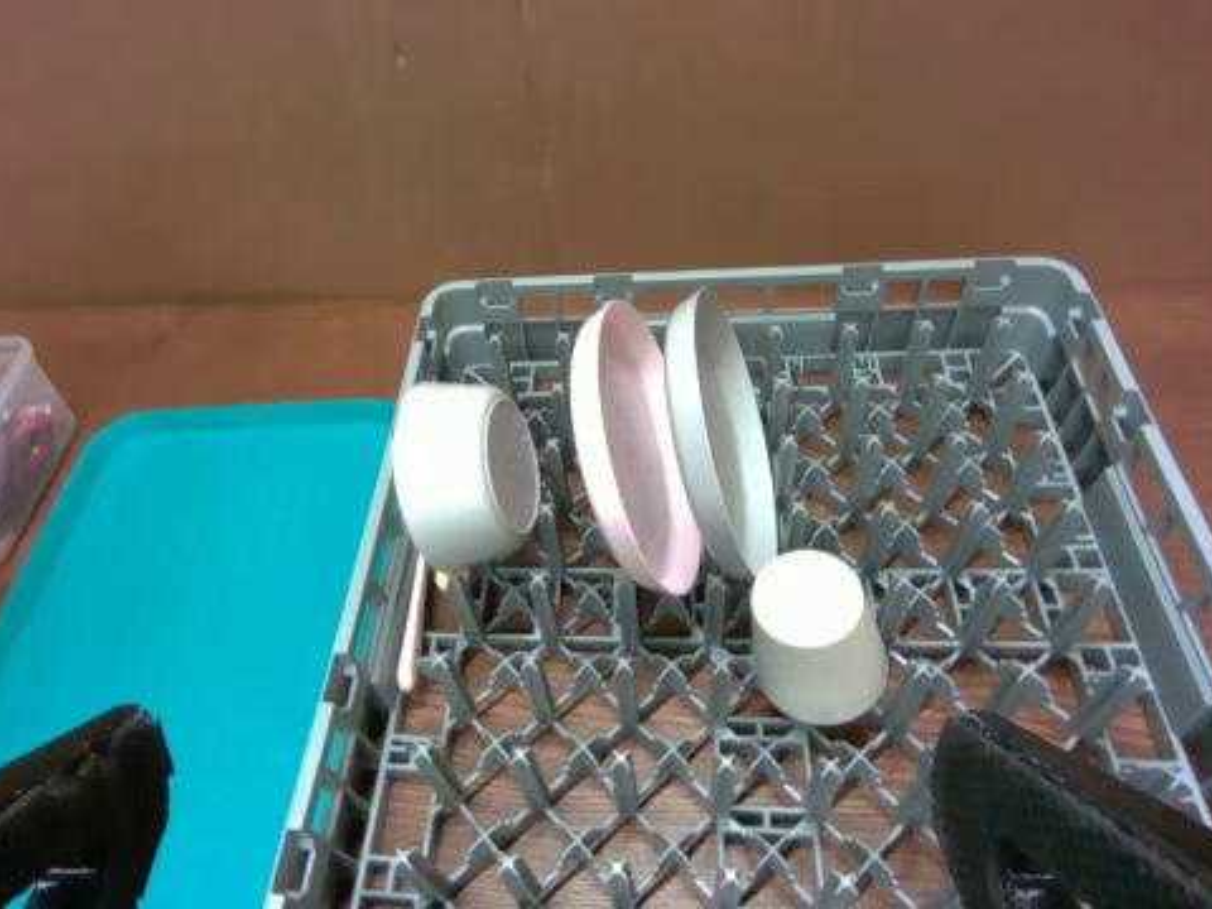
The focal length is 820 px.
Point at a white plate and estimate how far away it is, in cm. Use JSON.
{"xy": [698, 349], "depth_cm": 45.6}
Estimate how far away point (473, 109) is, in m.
0.67
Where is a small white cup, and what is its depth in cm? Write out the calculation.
Location: (463, 440)
Endpoints: (467, 385), (467, 566)
Size in the image = 566 - 385 = 181 px
Real size ≈ 10.4 cm
Distance from the camera = focal length · real size / size in the image = 820 · 10.4 / 181 = 47.1 cm
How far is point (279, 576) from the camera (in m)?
0.62
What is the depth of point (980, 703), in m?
0.49
